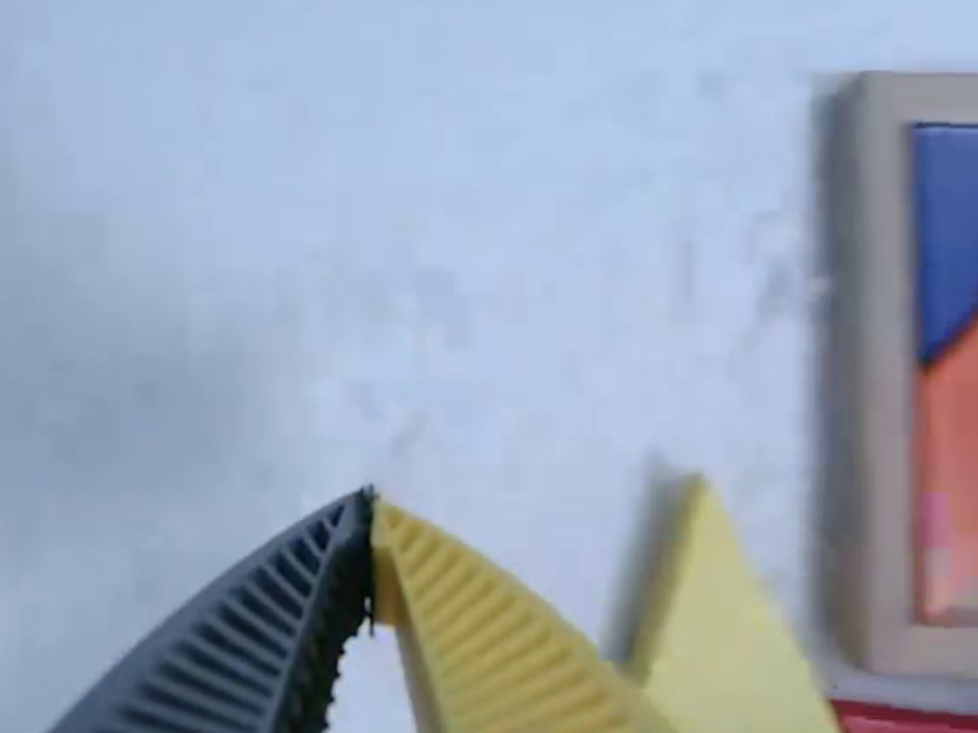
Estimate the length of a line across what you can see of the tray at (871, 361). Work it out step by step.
Actual span ~ 12.1 cm
Edges: (902, 72), (902, 670)
Apparent span = 670 - 72 = 598 px
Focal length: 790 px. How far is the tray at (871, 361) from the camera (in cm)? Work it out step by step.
Distance from the camera = focal length * actual span / apparent span = 790 * 12.1 / 598 = 16.0 cm
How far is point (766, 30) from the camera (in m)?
0.165
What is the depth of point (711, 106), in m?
0.164
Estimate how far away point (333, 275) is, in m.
0.161
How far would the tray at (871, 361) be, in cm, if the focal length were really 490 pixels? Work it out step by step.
Distance from the camera = focal length * actual span / apparent span = 490 * 12.1 / 598 = 9.9 cm
